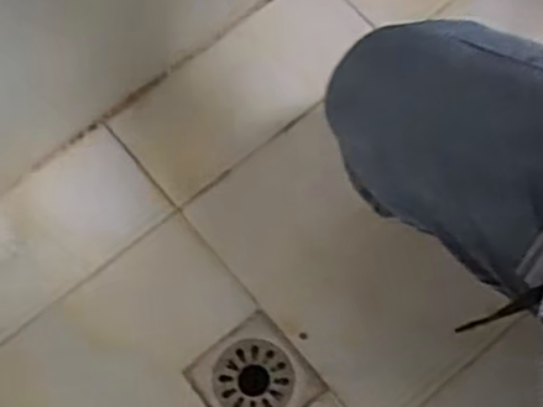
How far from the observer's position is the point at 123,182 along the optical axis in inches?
31.83

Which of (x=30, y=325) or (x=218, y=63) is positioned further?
(x=218, y=63)

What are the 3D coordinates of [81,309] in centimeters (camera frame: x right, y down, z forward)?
(-18.6, 10.4, 77.3)

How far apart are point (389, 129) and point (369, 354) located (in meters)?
0.267

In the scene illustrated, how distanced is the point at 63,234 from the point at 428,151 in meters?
0.398

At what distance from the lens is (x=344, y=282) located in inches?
30.73

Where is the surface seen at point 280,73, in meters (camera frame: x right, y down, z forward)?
(0.009, -0.139, 0.865)

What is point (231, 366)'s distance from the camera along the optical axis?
756mm

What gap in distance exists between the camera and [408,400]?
0.741 metres

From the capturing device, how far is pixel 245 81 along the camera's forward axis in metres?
0.860

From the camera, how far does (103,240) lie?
2.604ft

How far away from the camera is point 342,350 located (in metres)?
0.761

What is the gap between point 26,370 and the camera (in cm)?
74.6

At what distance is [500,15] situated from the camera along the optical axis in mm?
873

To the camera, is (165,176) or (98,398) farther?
(165,176)

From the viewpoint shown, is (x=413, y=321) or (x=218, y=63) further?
(x=218, y=63)

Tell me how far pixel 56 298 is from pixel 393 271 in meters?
0.330

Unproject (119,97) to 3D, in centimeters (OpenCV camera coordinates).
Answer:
(-15.8, -11.1, 83.1)

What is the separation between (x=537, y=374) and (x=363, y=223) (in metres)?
0.210

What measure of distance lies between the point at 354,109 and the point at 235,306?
0.874 feet

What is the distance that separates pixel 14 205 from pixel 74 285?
10.4 centimetres
